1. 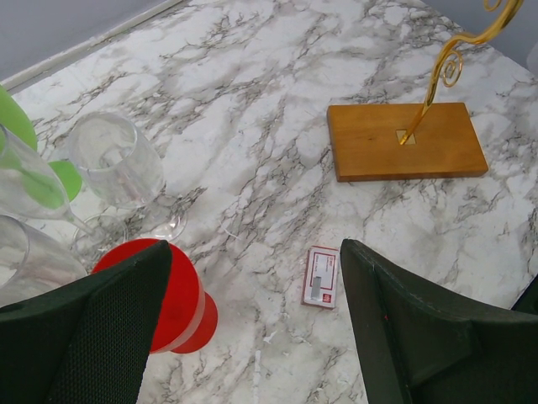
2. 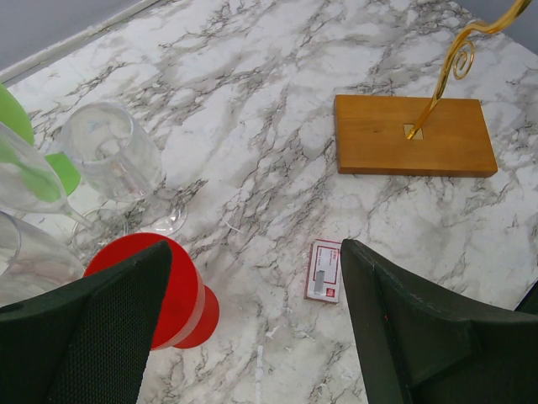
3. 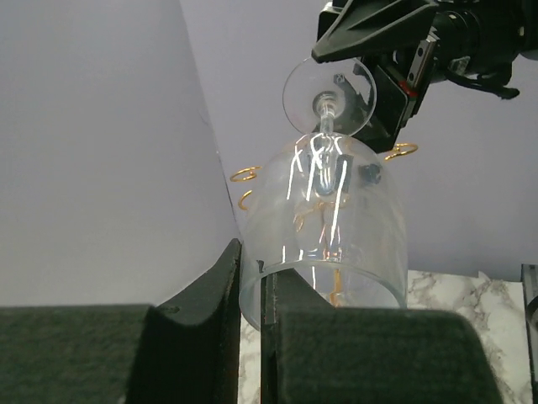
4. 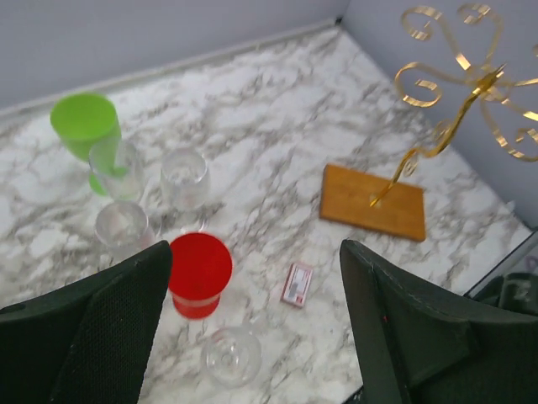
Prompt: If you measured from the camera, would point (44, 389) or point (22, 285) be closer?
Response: Point (44, 389) sits closer.

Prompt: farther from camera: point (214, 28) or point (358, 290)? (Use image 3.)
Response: Looks like point (214, 28).

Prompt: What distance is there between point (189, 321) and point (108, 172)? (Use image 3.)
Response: It comes to 76 centimetres.

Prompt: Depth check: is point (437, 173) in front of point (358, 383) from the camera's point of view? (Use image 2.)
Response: nope

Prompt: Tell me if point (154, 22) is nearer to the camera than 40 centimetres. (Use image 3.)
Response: nope

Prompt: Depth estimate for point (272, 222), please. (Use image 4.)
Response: It's 61 centimetres away.

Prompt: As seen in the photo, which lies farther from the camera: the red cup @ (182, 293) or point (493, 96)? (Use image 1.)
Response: Looks like point (493, 96).

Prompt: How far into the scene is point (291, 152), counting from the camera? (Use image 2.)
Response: About 46 centimetres.

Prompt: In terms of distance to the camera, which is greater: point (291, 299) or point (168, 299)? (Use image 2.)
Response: Point (291, 299) is farther.

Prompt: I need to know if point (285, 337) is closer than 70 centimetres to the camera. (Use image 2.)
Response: yep

